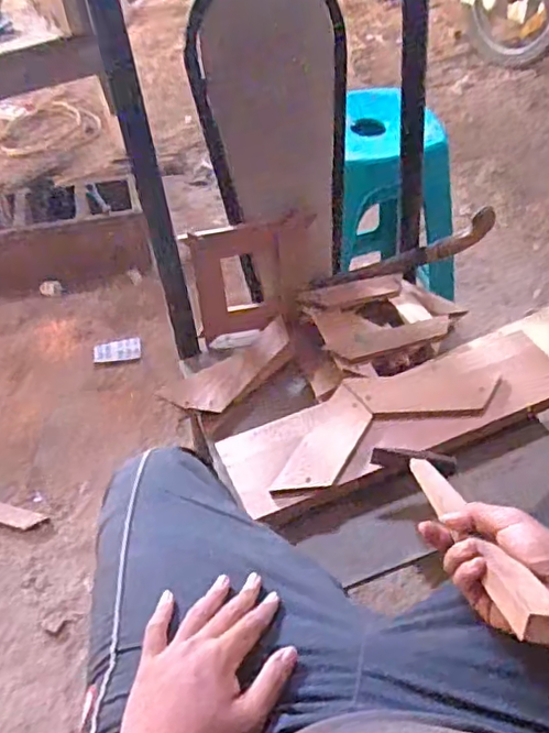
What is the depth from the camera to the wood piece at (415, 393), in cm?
80.4
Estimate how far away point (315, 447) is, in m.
0.75
